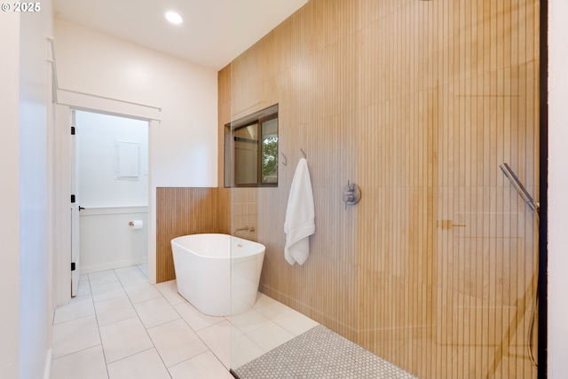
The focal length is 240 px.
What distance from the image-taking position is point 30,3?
3.10 ft

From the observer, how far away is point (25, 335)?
0.84 m

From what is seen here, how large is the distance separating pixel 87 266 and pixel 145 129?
6.78 ft

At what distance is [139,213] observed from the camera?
368cm

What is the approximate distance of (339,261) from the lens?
1.88 metres

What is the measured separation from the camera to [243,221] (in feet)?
7.88

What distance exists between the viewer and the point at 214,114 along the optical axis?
3.47 metres

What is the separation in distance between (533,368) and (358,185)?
1.17 meters

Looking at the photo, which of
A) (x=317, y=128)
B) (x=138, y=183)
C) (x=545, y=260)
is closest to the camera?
(x=545, y=260)

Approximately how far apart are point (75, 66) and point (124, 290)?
240cm

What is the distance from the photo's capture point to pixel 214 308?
2227 mm

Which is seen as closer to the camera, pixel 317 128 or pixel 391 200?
pixel 391 200

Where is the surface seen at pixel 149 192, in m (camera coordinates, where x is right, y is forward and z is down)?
(-1.62, 2.95, 0.03)

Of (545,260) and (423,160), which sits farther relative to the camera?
(423,160)

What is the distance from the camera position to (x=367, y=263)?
5.57 feet

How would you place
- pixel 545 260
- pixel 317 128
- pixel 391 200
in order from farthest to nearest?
pixel 317 128, pixel 391 200, pixel 545 260

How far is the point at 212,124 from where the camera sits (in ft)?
11.3

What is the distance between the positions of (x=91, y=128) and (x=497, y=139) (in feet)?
14.0

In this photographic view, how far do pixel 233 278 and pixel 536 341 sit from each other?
6.26 feet

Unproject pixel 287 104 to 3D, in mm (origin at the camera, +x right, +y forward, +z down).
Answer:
(37, 2236, -780)

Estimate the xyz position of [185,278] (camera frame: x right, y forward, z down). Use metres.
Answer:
(-0.99, 2.48, 0.90)

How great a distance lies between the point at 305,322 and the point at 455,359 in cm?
107

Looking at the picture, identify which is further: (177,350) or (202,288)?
(202,288)
